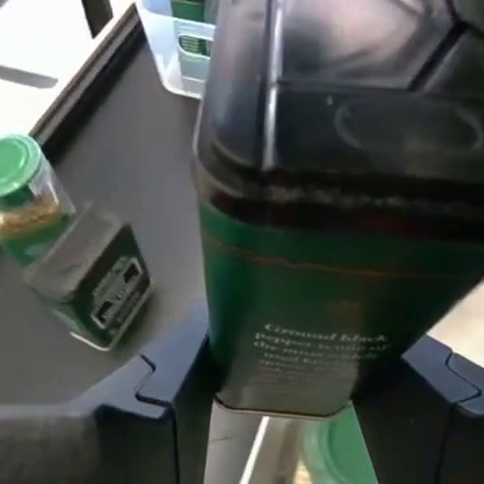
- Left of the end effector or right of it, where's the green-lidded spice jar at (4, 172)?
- Left.
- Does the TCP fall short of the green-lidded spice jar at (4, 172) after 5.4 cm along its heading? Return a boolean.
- True
